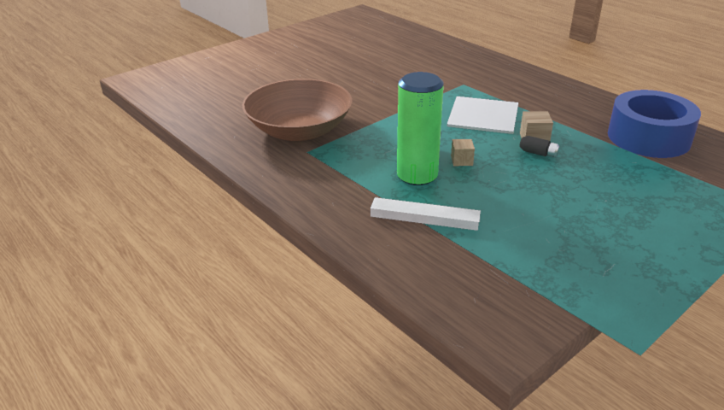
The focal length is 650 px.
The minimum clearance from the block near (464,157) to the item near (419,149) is 28 millimeters.
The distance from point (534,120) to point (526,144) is 39 millimeters.
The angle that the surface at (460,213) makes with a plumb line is 90 degrees.
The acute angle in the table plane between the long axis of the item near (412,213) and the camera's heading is 76 degrees.
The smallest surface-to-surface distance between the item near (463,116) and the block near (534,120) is 9 millimeters.
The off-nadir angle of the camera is 55 degrees.
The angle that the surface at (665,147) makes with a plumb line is 0 degrees.
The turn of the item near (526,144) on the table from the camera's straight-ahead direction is 59 degrees.
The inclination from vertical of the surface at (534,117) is 90 degrees.
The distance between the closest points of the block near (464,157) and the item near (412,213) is 111 millimeters.
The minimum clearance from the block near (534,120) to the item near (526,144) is 4 millimeters.
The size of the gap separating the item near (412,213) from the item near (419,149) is 51 millimeters.
